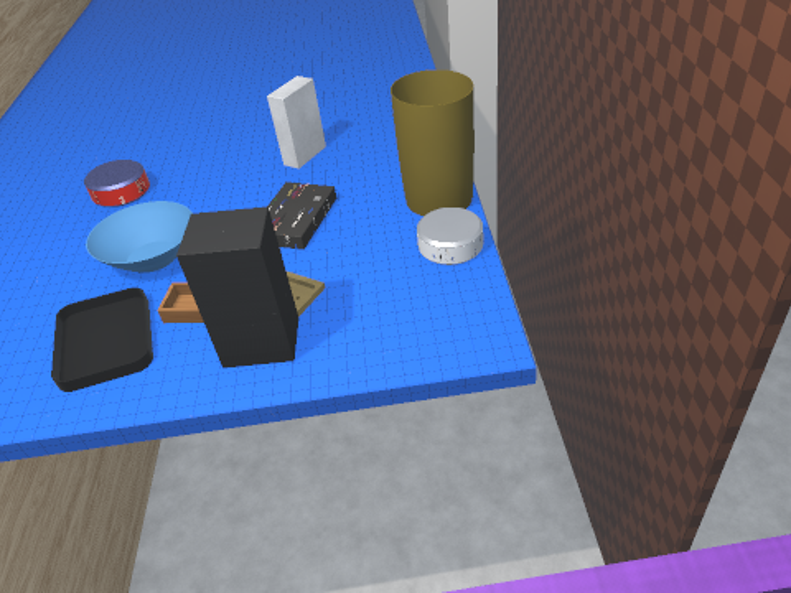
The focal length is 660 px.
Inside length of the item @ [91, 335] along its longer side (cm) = 13.0
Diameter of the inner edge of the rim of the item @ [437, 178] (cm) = 10.3
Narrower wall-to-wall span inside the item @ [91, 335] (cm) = 9.7
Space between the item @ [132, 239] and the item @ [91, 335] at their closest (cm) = 2.5
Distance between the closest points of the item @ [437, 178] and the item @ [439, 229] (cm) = 2.1
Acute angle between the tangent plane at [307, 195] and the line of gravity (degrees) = 90
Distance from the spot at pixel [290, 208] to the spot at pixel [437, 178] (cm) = 21.0
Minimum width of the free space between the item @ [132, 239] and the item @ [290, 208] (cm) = 6.8
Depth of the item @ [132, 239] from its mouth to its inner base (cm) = 4.2
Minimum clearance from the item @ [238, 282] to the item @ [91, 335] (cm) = 8.2
